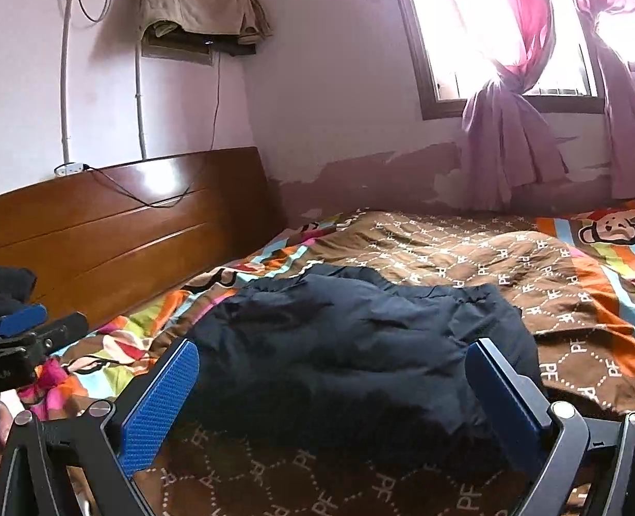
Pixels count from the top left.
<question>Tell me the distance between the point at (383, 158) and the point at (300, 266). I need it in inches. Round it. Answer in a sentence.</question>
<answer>The segment joining the point at (383, 158) and the point at (300, 266) has a length of 28 inches.</answer>
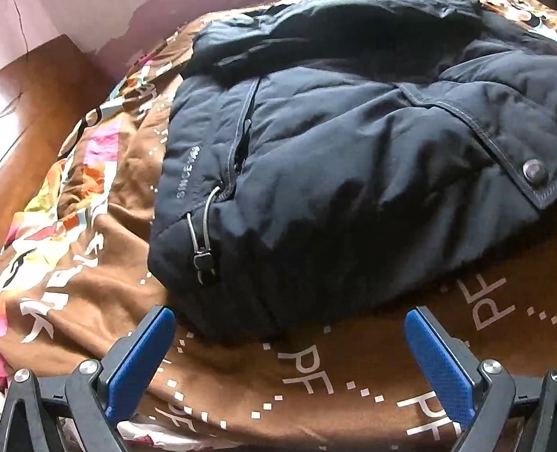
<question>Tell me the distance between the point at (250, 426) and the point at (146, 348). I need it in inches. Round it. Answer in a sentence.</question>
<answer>The segment joining the point at (250, 426) and the point at (146, 348) has a length of 3 inches.</answer>
